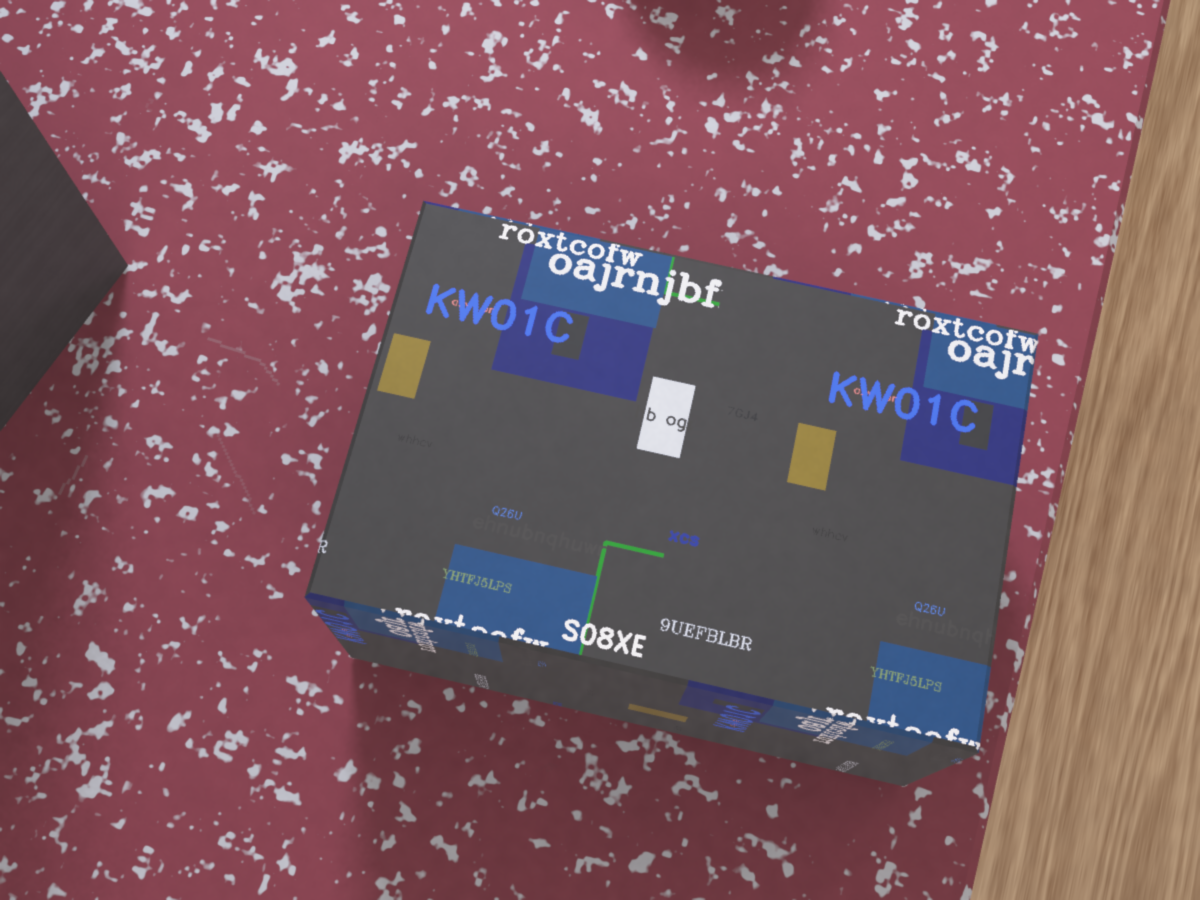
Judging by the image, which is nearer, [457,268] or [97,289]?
[457,268]

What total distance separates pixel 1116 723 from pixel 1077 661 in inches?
2.00

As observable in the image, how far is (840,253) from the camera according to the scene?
29.7 cm

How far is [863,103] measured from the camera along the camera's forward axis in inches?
12.12

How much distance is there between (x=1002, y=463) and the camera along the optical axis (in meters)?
0.228

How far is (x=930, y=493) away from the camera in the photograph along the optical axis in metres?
0.226

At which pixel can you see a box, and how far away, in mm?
(681, 497), 225 mm

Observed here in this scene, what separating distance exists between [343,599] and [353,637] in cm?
2.8

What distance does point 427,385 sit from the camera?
0.755 feet

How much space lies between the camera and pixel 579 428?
0.228m

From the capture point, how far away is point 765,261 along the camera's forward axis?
0.296m

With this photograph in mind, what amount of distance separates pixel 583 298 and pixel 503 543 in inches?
1.68

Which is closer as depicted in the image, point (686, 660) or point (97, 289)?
point (686, 660)

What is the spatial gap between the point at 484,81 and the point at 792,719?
0.156 metres

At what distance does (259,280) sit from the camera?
0.958 ft

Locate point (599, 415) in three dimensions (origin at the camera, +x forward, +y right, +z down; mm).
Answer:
(229, 0, -5)

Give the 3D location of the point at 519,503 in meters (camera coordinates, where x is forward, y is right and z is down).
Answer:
(0.224, -0.012, 0.008)

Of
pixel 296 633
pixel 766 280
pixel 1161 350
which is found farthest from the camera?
pixel 1161 350
